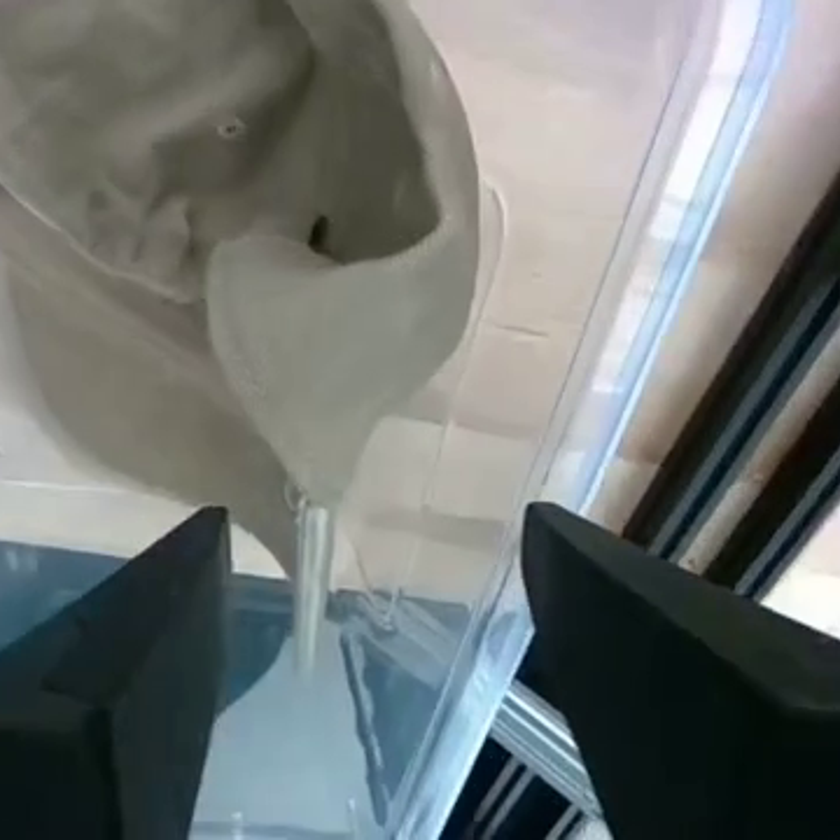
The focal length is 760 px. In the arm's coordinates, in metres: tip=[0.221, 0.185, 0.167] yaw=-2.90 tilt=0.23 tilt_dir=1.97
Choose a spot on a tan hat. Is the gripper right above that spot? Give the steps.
Tan hat: at (201, 152)
Where the gripper would land: (349, 265)
Offset right in the image ≈ -0.043 m
Offset up in the image ≈ 0.015 m
Image right, in the arm's axes = (cos(yaw), sin(yaw)) = (cos(-2.90), sin(-2.90)) = (-0.971, -0.239)
Image up, in the arm's axes = (-sin(yaw), cos(yaw)) = (0.239, -0.971)
Move = offset right × image right + offset up × image up = -0.043 × (-0.971, -0.239) + 0.015 × (0.239, -0.971) = (0.045, -0.004) m
Goal = tip + move = (0.221, 0.185) + (0.045, -0.004) = (0.266, 0.181) m
Length of the move = √(0.045² + (-0.004)²) = 0.045 m
Lined up (within 0.02 m)? 0.045 ≥ 0.02, so no
